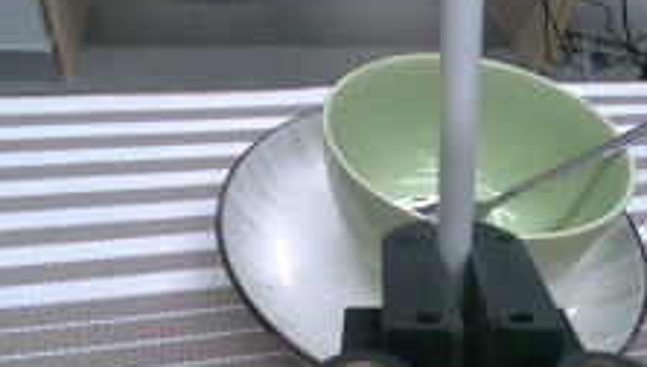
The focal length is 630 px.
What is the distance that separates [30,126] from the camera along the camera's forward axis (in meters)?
0.345

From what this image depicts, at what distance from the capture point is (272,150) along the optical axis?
298 mm

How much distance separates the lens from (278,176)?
295 mm

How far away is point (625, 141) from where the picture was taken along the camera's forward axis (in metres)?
0.242

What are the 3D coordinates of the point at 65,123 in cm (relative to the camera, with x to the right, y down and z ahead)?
(-13.5, -3.0, 35.0)

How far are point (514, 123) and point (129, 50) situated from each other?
141.8 cm

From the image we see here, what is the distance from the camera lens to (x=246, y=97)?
1.253 feet

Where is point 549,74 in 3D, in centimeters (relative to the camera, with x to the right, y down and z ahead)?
(60.4, -29.1, 166.5)

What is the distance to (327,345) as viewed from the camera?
233 mm

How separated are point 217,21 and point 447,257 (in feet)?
5.550

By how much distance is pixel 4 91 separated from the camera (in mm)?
1413

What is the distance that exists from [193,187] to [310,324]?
0.107 m

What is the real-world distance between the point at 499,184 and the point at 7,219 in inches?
8.74

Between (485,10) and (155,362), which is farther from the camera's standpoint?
(485,10)

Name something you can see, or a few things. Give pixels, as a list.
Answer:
- green bowl [488,152]

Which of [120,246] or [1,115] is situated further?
[1,115]

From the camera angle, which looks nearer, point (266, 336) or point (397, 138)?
point (266, 336)

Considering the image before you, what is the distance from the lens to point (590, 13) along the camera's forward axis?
1.802 meters
